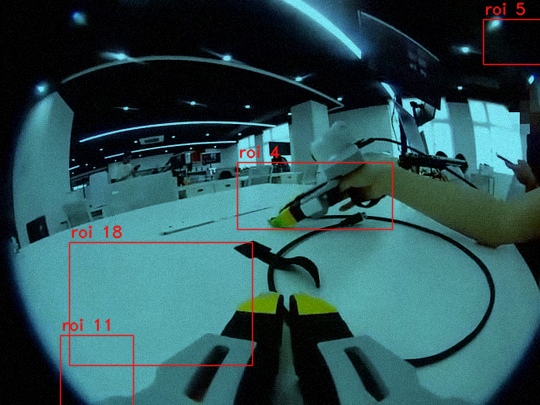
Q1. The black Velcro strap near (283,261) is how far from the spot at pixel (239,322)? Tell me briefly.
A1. That's roughly 0.120 metres.

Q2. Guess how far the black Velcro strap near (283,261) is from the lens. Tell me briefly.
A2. Approximately 0.189 metres.

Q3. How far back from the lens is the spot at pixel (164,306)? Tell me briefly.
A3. Approximately 0.115 metres.

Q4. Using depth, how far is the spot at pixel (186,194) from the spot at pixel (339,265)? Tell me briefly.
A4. Straight line: 2.292 metres.

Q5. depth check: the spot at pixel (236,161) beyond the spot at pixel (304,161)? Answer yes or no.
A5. Yes.

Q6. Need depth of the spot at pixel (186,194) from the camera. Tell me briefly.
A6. I'd say 2.043 metres.

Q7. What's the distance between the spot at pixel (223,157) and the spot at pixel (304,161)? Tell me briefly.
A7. About 3.230 metres apart.

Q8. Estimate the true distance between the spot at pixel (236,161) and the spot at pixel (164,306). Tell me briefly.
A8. Best guess: 6.336 metres.

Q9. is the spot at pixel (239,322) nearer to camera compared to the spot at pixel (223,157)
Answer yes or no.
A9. Yes.

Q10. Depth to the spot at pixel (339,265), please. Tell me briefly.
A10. The spot at pixel (339,265) sits about 0.178 metres away.

